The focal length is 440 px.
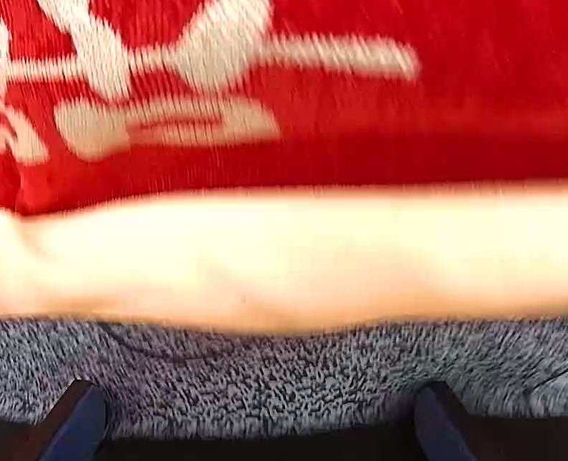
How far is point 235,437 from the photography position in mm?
120

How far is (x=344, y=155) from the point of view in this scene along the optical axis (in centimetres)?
11.1

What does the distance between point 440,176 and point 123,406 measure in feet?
0.37

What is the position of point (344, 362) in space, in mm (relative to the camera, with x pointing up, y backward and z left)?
(-36, -117, -17)

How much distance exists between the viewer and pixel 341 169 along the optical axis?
11.6cm

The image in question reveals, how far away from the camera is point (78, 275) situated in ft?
0.45

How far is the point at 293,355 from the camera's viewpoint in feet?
0.39

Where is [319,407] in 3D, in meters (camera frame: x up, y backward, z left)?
(-0.050, -0.119, -0.011)

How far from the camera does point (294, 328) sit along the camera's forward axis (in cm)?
12.0

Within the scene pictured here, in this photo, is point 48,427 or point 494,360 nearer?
point 48,427

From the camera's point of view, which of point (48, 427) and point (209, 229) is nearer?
point (48, 427)

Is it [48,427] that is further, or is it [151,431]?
[151,431]

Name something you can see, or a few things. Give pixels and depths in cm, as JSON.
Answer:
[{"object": "grey marled waistband", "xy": [253, 371], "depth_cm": 11.9}, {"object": "cream sheet", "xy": [253, 250], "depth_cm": 12.7}]

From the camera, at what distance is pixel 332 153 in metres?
0.11

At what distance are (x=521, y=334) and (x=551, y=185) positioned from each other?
0.148 ft

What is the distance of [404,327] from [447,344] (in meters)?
0.01

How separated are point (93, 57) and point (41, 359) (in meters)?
0.09

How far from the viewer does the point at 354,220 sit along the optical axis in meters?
0.12
